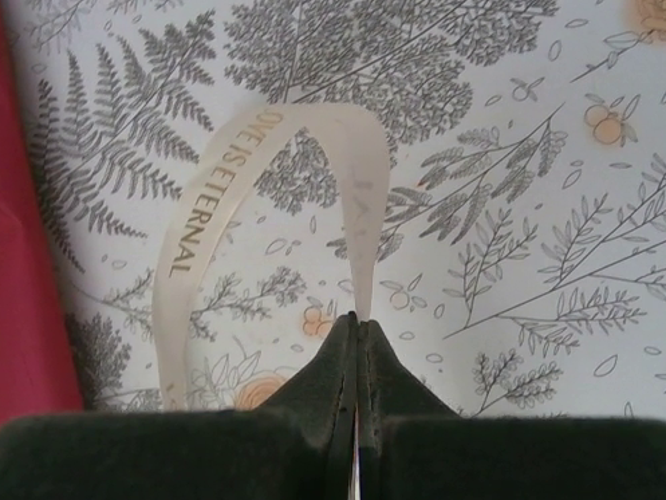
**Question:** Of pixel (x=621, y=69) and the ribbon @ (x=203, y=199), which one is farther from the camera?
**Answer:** The farther one is the ribbon @ (x=203, y=199).

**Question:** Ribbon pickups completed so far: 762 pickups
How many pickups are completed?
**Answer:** 762 pickups

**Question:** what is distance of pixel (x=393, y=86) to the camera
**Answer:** It's 0.223 m away.

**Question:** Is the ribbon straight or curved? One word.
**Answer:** Curved

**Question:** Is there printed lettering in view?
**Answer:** Yes, there is lettering printed on the ribbon.

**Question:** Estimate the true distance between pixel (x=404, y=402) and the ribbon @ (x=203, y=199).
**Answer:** About 0.190 m.

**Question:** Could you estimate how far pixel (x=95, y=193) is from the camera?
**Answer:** About 0.275 m from the camera.

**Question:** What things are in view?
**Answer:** A cream ribbon with lettering, a white cloth or paper with a plant pattern, something red at the left edge, and dark gripper jaws.

